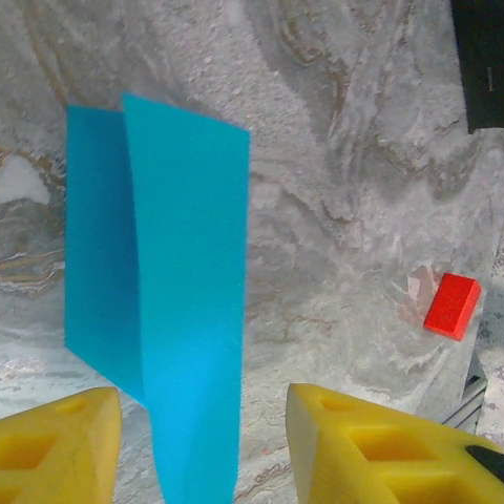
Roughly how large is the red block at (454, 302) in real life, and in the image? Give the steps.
Physical size ≈ 6.2 cm
Endpoints: (441, 334), (465, 277)
Size in pixels = sqrt((465 - 441)^2 + (334 - 277)^2) = 62 px
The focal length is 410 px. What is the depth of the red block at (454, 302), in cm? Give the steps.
Distance = focal length * physical size / size in pixels = 410 * 6.2 / 62 = 41.0 cm
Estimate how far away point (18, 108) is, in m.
0.144
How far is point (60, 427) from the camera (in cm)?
7.2
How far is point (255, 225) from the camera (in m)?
0.232
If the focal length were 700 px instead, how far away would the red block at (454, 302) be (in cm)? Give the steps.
Distance = focal length * physical size / size in pixels = 700 * 6.2 / 62 = 70.0 cm
